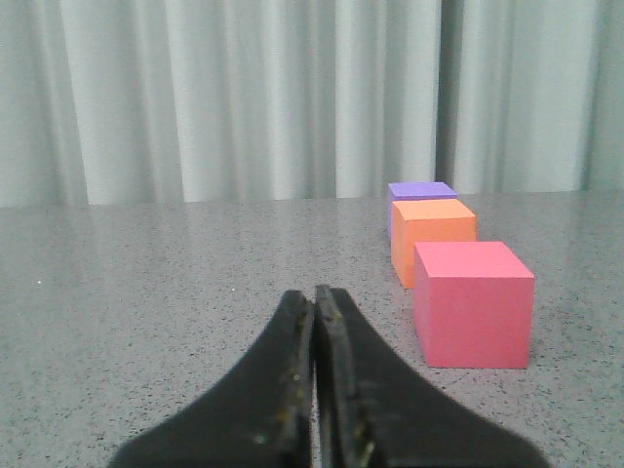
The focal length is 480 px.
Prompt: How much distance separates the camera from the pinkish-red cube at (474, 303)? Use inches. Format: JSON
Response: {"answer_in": 11.1}

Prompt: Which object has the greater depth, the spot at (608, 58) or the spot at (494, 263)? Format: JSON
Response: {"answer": "spot at (608, 58)"}

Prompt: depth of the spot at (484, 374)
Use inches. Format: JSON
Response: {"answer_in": 11.3}

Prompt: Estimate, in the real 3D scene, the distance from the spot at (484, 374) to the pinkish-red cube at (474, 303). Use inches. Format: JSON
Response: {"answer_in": 1.7}

